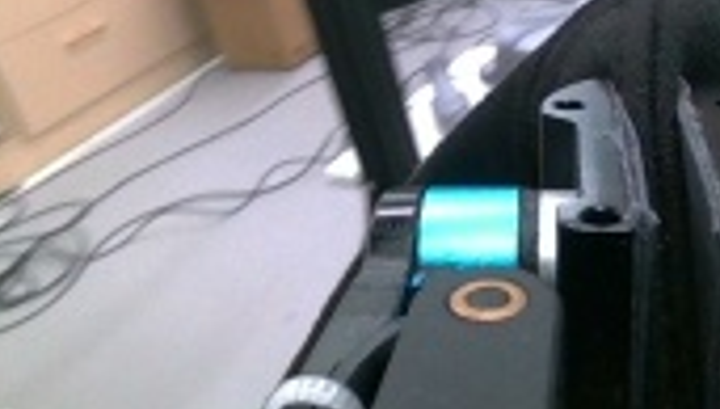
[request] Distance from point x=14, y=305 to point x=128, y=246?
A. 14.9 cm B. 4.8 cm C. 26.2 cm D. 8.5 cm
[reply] C
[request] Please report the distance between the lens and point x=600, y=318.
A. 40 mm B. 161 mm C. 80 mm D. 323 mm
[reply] C
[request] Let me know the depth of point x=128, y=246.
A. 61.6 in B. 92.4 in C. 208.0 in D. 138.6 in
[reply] B
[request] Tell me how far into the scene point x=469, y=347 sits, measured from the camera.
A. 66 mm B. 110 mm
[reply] A
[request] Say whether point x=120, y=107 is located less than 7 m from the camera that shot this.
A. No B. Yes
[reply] B
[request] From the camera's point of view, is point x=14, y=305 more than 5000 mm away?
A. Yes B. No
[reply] B
